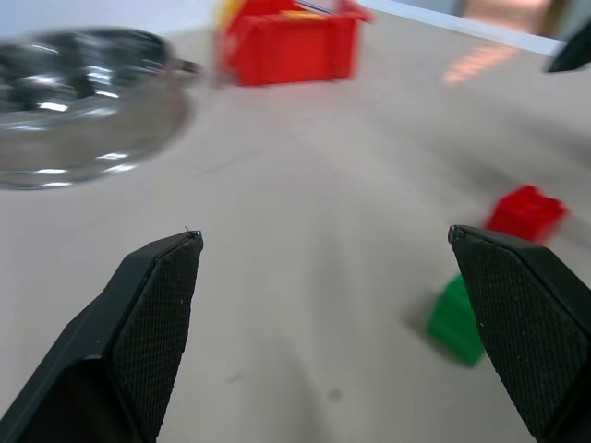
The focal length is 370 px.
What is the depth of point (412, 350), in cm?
18.8
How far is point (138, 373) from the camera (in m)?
0.06
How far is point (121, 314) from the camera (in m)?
0.06
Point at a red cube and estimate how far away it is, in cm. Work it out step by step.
Location: (526, 214)
Opposite edges: (499, 201), (554, 230)
Apparent span = √((554 − 499)² + (230 − 201)²) = 62 px
True span ≈ 3.5 cm
Depth = focal length × true span / apparent span = 370 × 3.5 / 62 = 20.9 cm
